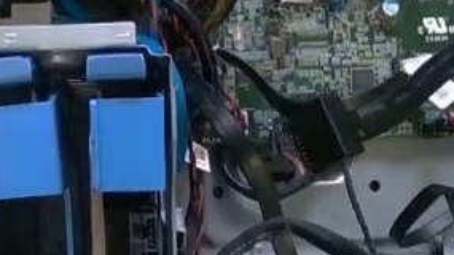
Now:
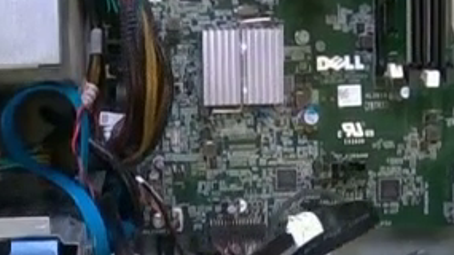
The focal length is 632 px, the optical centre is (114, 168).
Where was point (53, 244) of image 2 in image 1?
[139, 56]
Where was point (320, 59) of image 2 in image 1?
out of view
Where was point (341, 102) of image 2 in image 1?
out of view
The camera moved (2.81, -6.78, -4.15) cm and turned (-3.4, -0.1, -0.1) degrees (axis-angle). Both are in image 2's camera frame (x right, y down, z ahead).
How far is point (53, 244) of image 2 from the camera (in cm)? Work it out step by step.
Same point in image 1: (139, 56)
Lens distortion: small
Without the rotation = (139, 56) rotated by (3.4, 0.1, 0.1) degrees = (141, 17)
Disparity in y = 17 - 244 = -227 px
Pixels from centre = 17 - 168 = -151 px
Depth = (focal length · move down - pixels from centre · move ahead) / disparity = (632 · (-6.78) - (-151) · (-4.15)) / (-227) = (-4284.96 - 626.65) / (-227) = -4911.61 / (-227) = 21.6 cm
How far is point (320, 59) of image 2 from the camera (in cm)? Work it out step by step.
Same point in image 1: out of view, so can't triangulate
Depth by eye ≈ 34.3 cm
